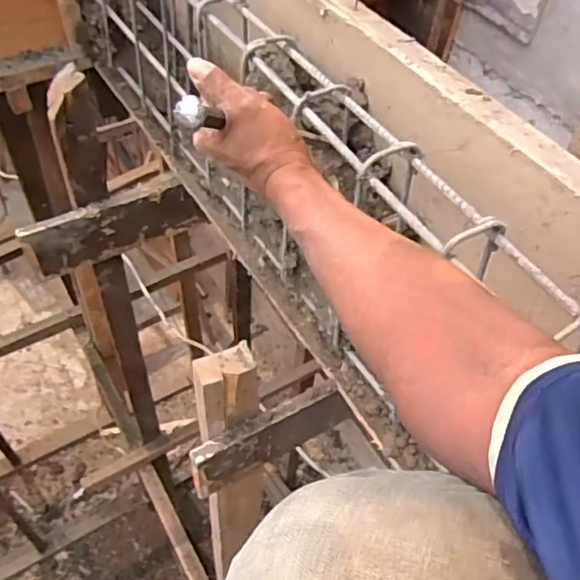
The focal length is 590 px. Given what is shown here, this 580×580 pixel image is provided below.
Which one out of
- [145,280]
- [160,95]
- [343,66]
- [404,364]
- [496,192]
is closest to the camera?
[404,364]

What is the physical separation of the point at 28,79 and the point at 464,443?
1383 mm

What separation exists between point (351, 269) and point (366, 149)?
53.7 cm

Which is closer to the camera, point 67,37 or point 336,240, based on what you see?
point 336,240

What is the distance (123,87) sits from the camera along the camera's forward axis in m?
1.320

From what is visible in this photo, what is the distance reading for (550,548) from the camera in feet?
0.586

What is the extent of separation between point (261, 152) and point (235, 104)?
3.8 centimetres

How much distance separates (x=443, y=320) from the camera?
29.5 centimetres

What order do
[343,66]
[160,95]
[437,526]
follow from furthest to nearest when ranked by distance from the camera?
[160,95] > [343,66] > [437,526]

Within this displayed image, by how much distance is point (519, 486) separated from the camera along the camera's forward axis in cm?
19.7

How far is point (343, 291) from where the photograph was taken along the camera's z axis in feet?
1.144

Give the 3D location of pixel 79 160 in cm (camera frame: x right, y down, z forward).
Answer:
(-37.2, -22.9, 104.7)

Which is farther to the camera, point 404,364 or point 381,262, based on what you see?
point 381,262

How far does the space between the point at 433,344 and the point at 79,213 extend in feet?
3.165

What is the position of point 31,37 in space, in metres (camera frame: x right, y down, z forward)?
(-0.583, -0.569, 1.332)

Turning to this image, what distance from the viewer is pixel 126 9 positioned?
1.234 m

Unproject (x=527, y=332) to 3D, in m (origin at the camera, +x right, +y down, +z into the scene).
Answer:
(0.116, 0.021, 0.289)

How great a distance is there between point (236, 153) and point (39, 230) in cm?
77.7

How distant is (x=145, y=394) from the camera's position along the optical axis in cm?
179.7

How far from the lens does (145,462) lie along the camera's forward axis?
6.355 feet

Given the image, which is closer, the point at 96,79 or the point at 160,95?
the point at 160,95

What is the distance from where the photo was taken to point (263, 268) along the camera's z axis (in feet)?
3.364

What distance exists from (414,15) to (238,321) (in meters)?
1.499
